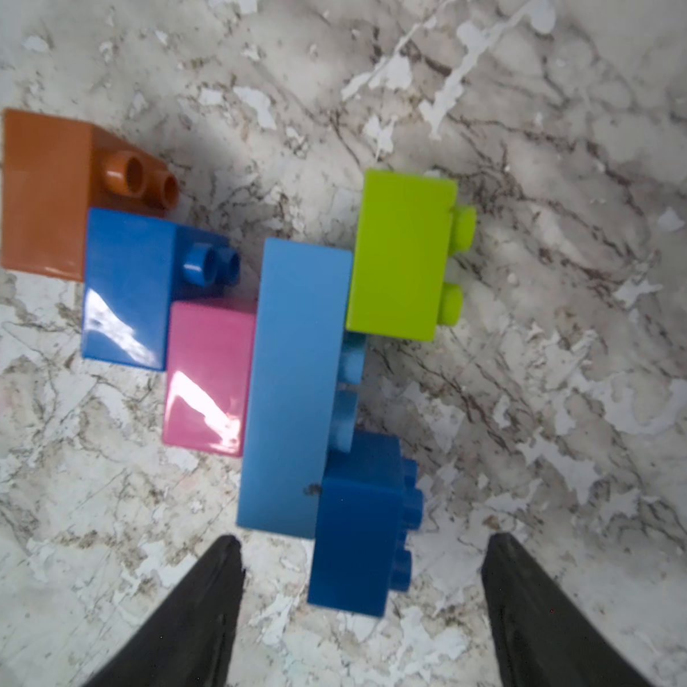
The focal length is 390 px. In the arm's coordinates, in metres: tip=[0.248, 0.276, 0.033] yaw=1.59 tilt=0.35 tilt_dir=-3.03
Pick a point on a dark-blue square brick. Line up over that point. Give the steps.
Dark-blue square brick: pixel (360, 522)
Spot straight below the gripper: (356, 561)
Offset right in the image ≈ 0.001 m
Offset up in the image ≈ 0.011 m
Image right, in the arm's axes = (cos(yaw), sin(yaw)) = (cos(1.59), sin(1.59)) = (-0.019, 1.000)
Image up, in the arm's axes = (-sin(yaw), cos(yaw)) = (-1.000, -0.019)
Move = offset right × image right + offset up × image up = 0.001 × (-0.019, 1.000) + 0.011 × (-1.000, -0.019) = (-0.011, 0.001) m
New position = tip + move = (0.248, 0.276) + (-0.011, 0.001) = (0.237, 0.277) m
Length of the move = √((-0.011)² + 0.001²) = 0.011 m
Lined up before moving (within 0.02 m)? 0.011 < 0.02, so yes
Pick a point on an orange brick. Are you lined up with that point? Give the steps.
Orange brick: pixel (51, 196)
Spot straight below the gripper: (356, 561)
Offset right in the image ≈ -0.067 m
Offset up in the image ≈ 0.081 m
Image right, in the arm's axes = (cos(yaw), sin(yaw)) = (cos(1.59), sin(1.59)) = (-0.019, 1.000)
Image up, in the arm's axes = (-sin(yaw), cos(yaw)) = (-1.000, -0.019)
Move = offset right × image right + offset up × image up = -0.067 × (-0.019, 1.000) + 0.081 × (-1.000, -0.019) = (-0.080, -0.069) m
New position = tip + move = (0.248, 0.276) + (-0.080, -0.069) = (0.168, 0.207) m
Length of the move = √((-0.080)² + (-0.069)²) = 0.106 m
Lined up (within 0.02 m)? 0.106 ≥ 0.02, so no
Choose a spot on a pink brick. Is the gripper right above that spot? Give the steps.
Pink brick: pixel (209, 376)
Spot straight below the gripper: (356, 561)
Offset right in the image ≈ -0.034 m
Offset up in the image ≈ 0.044 m
Image right, in the arm's axes = (cos(yaw), sin(yaw)) = (cos(1.59), sin(1.59)) = (-0.019, 1.000)
Image up, in the arm's axes = (-sin(yaw), cos(yaw)) = (-1.000, -0.019)
Move = offset right × image right + offset up × image up = -0.034 × (-0.019, 1.000) + 0.044 × (-1.000, -0.019) = (-0.043, -0.035) m
New position = tip + move = (0.248, 0.276) + (-0.043, -0.035) = (0.205, 0.241) m
Length of the move = √((-0.043)² + (-0.035)²) = 0.055 m
Lined up (within 0.02 m)? 0.055 ≥ 0.02, so no
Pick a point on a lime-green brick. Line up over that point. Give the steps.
Lime-green brick: pixel (398, 256)
Spot straight below the gripper: (356, 561)
Offset right in the image ≈ 0.008 m
Offset up in the image ≈ 0.069 m
Image right, in the arm's axes = (cos(yaw), sin(yaw)) = (cos(1.59), sin(1.59)) = (-0.019, 1.000)
Image up, in the arm's axes = (-sin(yaw), cos(yaw)) = (-1.000, -0.019)
Move = offset right × image right + offset up × image up = 0.008 × (-0.019, 1.000) + 0.069 × (-1.000, -0.019) = (-0.069, 0.007) m
New position = tip + move = (0.248, 0.276) + (-0.069, 0.007) = (0.179, 0.283) m
Length of the move = √((-0.069)² + 0.007²) = 0.069 m
Lined up before moving (within 0.02 m)? 0.069 ≥ 0.02, so no
